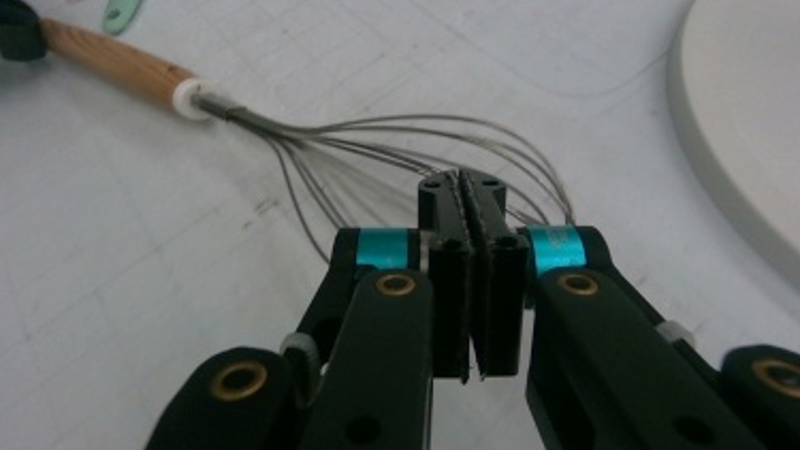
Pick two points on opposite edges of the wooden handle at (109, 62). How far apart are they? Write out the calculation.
Physical size ~ 1.6 cm
Edges: (103, 76), (119, 44)
Apparent size = sqrt((119 - 103)**2 + (76 - 44)**2) = 36 px
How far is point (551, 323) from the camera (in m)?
0.066
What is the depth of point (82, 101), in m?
0.209
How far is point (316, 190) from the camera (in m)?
0.172
